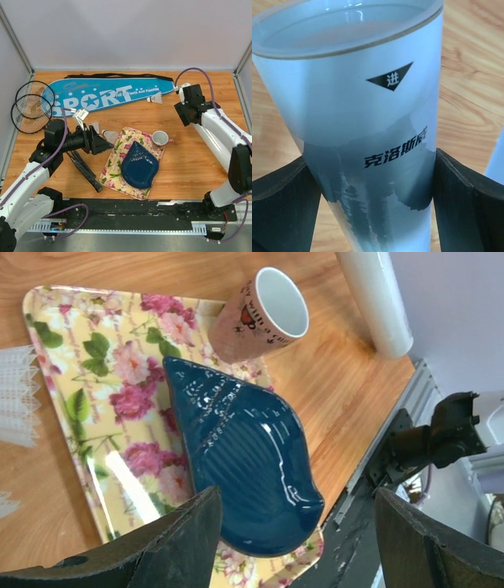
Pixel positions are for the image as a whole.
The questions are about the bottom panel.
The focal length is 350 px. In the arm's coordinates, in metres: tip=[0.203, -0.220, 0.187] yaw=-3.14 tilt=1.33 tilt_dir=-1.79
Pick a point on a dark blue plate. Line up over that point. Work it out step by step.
Dark blue plate: pixel (250, 465)
Spot straight below the gripper: (138, 531)
Error right in the picture ≈ 0.088 m
Error up in the picture ≈ 0.071 m
Picture right, in the arm's axes = (cos(yaw), sin(yaw)) = (cos(-3.14), sin(-3.14)) = (-1.000, -0.002)
Picture up, in the arm's axes = (-sin(yaw), cos(yaw)) = (0.002, -1.000)
Move = error right × picture right + error up × picture up = 0.088 × (-1.000, -0.002) + 0.071 × (0.002, -1.000) = (-0.088, -0.071) m
Target = tip + move = (0.203, -0.220) + (-0.088, -0.071) = (0.115, -0.291) m
Distance to move = √((-0.088)² + (-0.071)²) = 0.113 m
Lined up already (within 0.02 m)? 0.113 ≥ 0.02, so no
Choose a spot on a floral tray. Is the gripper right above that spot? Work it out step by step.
Floral tray: pixel (62, 350)
Spot straight below the gripper: (138, 531)
Error right in the picture ≈ -0.080 m
Error up in the picture ≈ 0.124 m
Picture right, in the arm's axes = (cos(yaw), sin(yaw)) = (cos(-3.14), sin(-3.14)) = (-1.000, -0.002)
Picture up, in the arm's axes = (-sin(yaw), cos(yaw)) = (0.002, -1.000)
Move = error right × picture right + error up × picture up = -0.080 × (-1.000, -0.002) + 0.124 × (0.002, -1.000) = (0.080, -0.124) m
Target = tip + move = (0.203, -0.220) + (0.080, -0.124) = (0.283, -0.344) m
Distance to move = √(0.080² + (-0.124)²) = 0.148 m
Lined up (within 0.02 m)? 0.148 ≥ 0.02, so no
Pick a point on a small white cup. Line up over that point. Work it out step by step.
Small white cup: pixel (262, 313)
Spot straight below the gripper: (138, 531)
Error right in the picture ≈ 0.040 m
Error up in the picture ≈ 0.179 m
Picture right, in the arm's axes = (cos(yaw), sin(yaw)) = (cos(-3.14), sin(-3.14)) = (-1.000, -0.002)
Picture up, in the arm's axes = (-sin(yaw), cos(yaw)) = (0.002, -1.000)
Move = error right × picture right + error up × picture up = 0.040 × (-1.000, -0.002) + 0.179 × (0.002, -1.000) = (-0.040, -0.179) m
Target = tip + move = (0.203, -0.220) + (-0.040, -0.179) = (0.163, -0.399) m
Distance to move = √((-0.040)² + (-0.179)²) = 0.183 m
Lined up already (within 0.02 m)? 0.183 ≥ 0.02, so no
